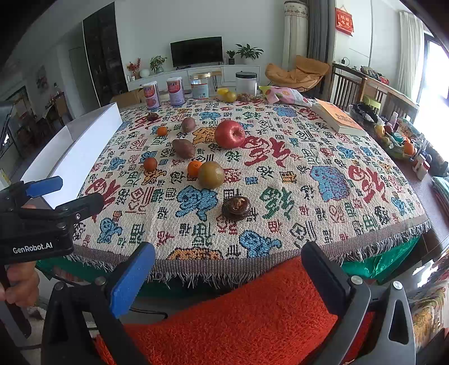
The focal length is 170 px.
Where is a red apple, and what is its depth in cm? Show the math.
Location: (229, 132)
Edges: (214, 134), (245, 134)
Size in pixels = 245 - 214 = 31 px
True size ≈ 6.9 cm
Distance = focal length * true size / size in pixels = 170 * 6.9 / 31 = 37.8 cm
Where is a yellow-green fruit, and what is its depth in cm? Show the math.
Location: (211, 174)
Edges: (211, 161), (211, 189)
Size in pixels = 189 - 161 = 28 px
True size ≈ 4.9 cm
Distance = focal length * true size / size in pixels = 170 * 4.9 / 28 = 29.8 cm
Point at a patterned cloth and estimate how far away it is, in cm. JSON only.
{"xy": [312, 183], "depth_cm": 31.6}
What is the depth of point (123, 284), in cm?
6.4
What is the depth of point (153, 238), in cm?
25.1
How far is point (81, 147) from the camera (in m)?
0.337
